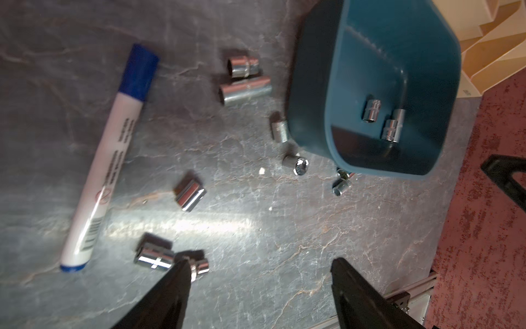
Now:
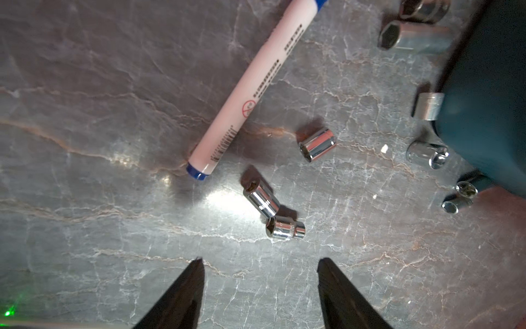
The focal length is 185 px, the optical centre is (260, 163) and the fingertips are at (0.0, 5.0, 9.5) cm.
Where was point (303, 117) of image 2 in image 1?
[172, 176]
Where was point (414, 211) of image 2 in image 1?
[311, 205]
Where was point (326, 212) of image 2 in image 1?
[230, 239]
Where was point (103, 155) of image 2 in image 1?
out of view
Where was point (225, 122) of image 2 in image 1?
[85, 215]
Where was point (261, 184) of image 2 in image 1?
[147, 247]
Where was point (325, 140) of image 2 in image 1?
[194, 192]
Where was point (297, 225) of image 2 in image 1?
[198, 264]
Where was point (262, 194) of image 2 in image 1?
[150, 255]
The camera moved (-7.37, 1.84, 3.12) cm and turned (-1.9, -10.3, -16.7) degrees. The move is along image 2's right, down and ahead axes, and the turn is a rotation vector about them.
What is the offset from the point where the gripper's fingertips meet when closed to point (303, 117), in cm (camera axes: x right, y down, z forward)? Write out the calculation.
Match in image 1: (172, 176)
Lens distortion: small
Without the rotation = (172, 176) rotated by (1.9, 10.3, 16.7) degrees = (210, 150)
Shift in x = 210 − 303 = -93 px
Pixels from centre = 210 − 260 = -50 px
Depth = (focal length × move right − pixels from centre × move ahead) ÷ shift = (185 × (-7.37) − (-50) × 3.12) ÷ (-93) = (-1363.45 − (-156)) ÷ (-93) = -1207.45 ÷ (-93) = 13.0 cm
Right of the camera ≈ 2.9 cm
Down from the camera ≈ -3.0 cm
From the fingertips = (right, down, depth) − fingertips = (2.9, -3.0, 13.0) − (0.0, 5.0, 9.5) = (2.9, -8.0, 3.5) cm
Would closing now pinch that exact spot? no
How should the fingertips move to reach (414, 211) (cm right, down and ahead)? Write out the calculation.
Match in image 1: (311, 205)
Lens distortion: small
Without the rotation = (311, 205) rotated by (1.9, 10.3, 16.7) degrees = (333, 220)
Shift in x = 333 − 414 = -81 px
Pixels from centre = 333 − 260 = 73 px
Depth = (focal length × move right − pixels from centre × move ahead) ÷ shift = (185 × (-7.37) − 73 × 3.12) ÷ (-81) = (-1363.45 − 227.76) ÷ (-81) = -1591.21 ÷ (-81) = 19.6 cm
Right of the camera ≈ 16.3 cm
Down from the camera ≈ 4.8 cm
From the fingertips = (right, down, depth) − fingertips = (16.3, 4.8, 19.6) − (0.0, 5.0, 9.5) = (16.3, -0.2, 10.1) cm
Would closing now pinch that exact spot? no
